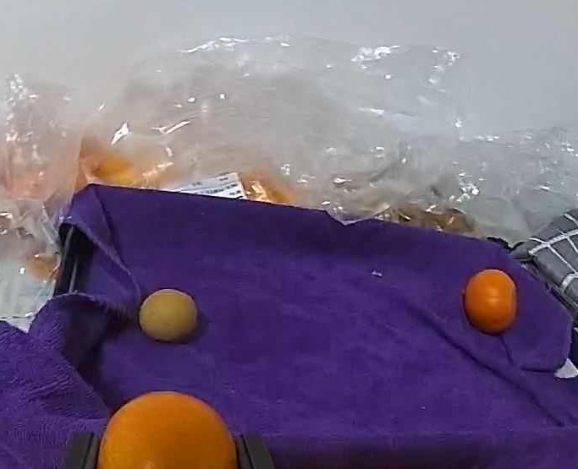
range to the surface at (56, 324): 7 inches
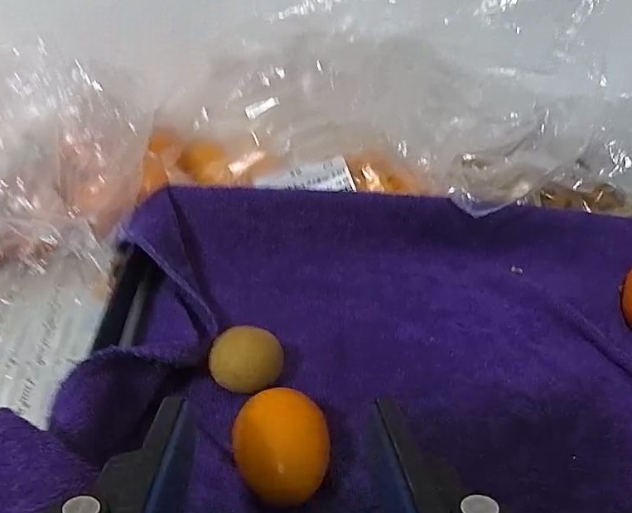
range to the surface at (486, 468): 7 inches
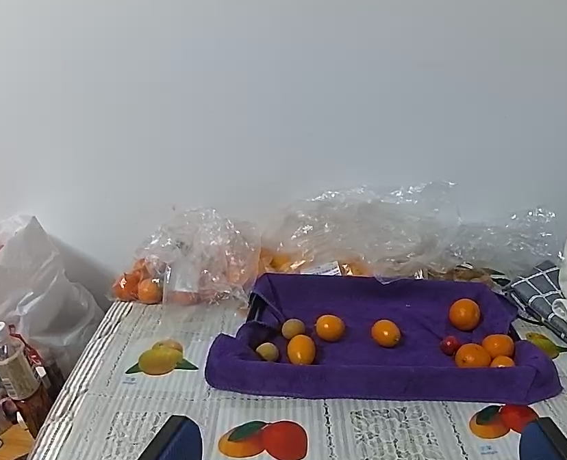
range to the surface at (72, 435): 14 inches
